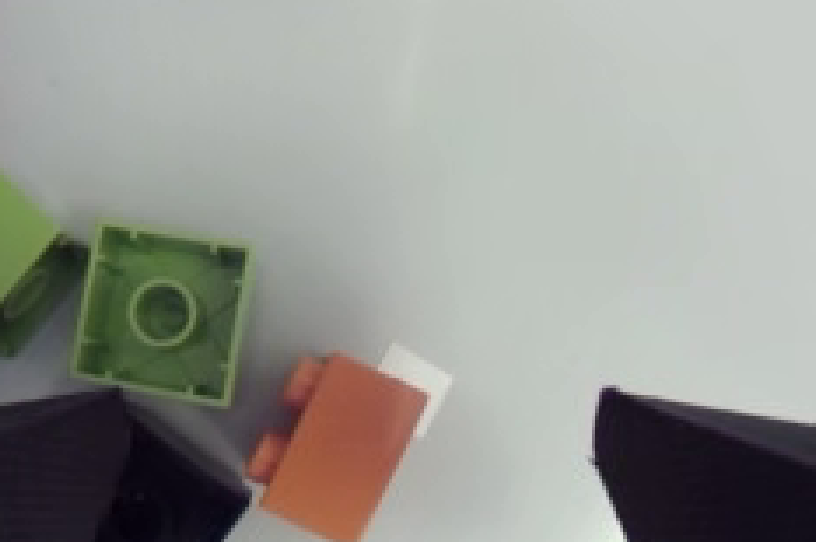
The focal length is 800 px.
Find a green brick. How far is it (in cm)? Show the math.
Location: (166, 291)
Opposite edges: (150, 391), (176, 236)
Apparent span = sqrt((176 - 150)**2 + (391 - 236)**2) = 157 px
Actual span ~ 3.1 cm
Distance from the camera = focal length * actual span / apparent span = 800 * 3.1 / 157 = 15.8 cm
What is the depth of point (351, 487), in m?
0.132
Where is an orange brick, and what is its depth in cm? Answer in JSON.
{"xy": [320, 470], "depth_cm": 13.2}
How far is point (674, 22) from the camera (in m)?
0.194
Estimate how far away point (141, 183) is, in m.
0.172
